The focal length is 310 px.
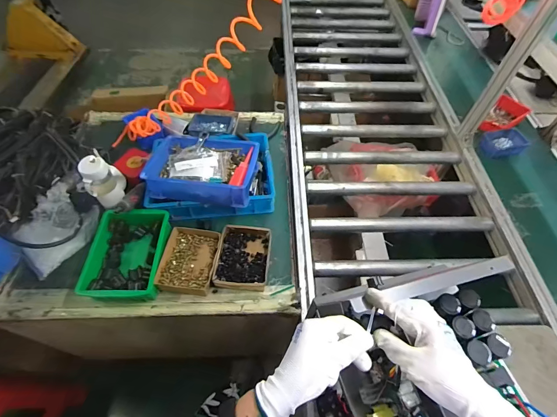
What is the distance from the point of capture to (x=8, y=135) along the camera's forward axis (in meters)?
1.02

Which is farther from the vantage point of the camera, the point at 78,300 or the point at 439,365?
the point at 78,300

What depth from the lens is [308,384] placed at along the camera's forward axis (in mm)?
335

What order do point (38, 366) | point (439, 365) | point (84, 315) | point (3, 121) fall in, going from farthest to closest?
point (38, 366) → point (3, 121) → point (84, 315) → point (439, 365)

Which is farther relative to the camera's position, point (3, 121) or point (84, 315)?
point (3, 121)

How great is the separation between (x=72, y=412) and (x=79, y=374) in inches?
6.08

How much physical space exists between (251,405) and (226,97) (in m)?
1.66

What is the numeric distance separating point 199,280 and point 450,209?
1.35m

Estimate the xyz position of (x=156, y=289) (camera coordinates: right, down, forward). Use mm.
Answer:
(-312, 207, 797)

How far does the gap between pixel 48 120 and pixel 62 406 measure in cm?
115.4

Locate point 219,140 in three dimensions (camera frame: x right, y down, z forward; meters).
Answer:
(-0.186, -0.216, 0.980)

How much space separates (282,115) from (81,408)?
1.51 meters

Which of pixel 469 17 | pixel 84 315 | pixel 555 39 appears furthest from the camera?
pixel 469 17

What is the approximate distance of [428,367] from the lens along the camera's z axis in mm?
323

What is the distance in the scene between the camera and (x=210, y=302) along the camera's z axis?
2.663ft

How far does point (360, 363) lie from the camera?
0.37 metres

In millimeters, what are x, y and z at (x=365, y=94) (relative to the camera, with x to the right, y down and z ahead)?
(544, -713, 1931)

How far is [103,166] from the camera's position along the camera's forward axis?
81.7 cm

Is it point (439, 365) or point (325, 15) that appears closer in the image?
point (439, 365)

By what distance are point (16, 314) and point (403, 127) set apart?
1.41 meters

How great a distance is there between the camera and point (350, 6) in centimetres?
197.2

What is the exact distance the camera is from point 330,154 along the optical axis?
1.17 meters

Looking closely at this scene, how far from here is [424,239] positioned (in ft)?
6.05
